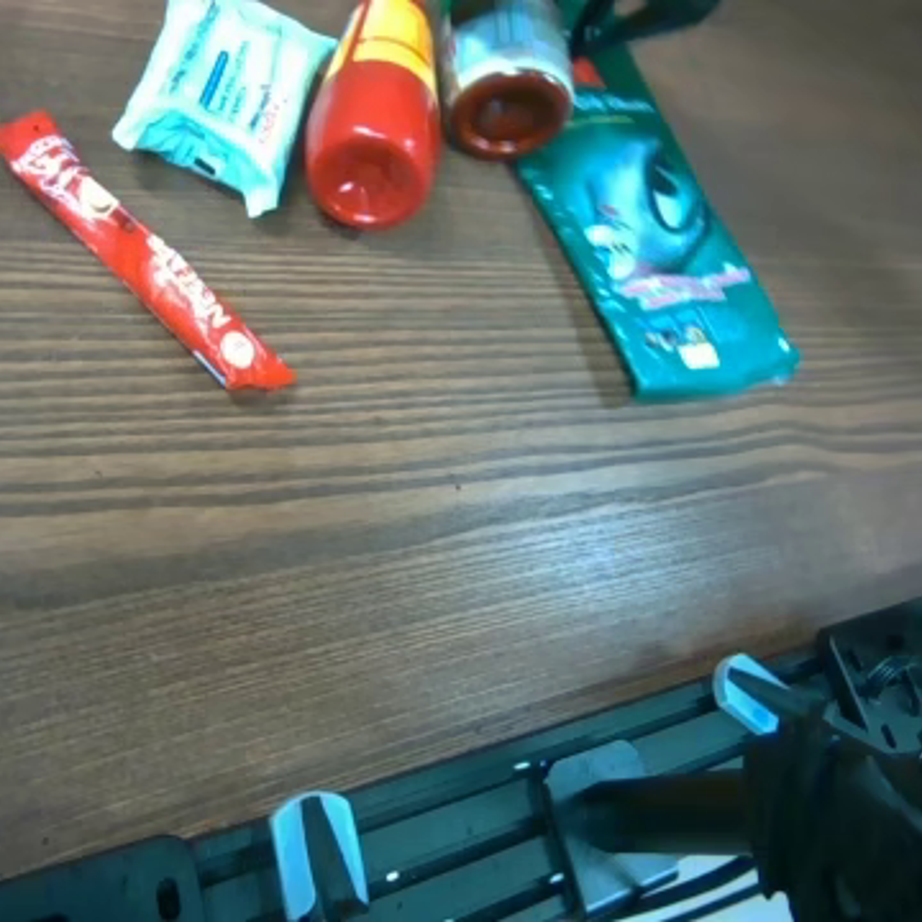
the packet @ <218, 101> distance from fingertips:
32.6 cm.
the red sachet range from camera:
33.0 cm.
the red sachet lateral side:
Left.
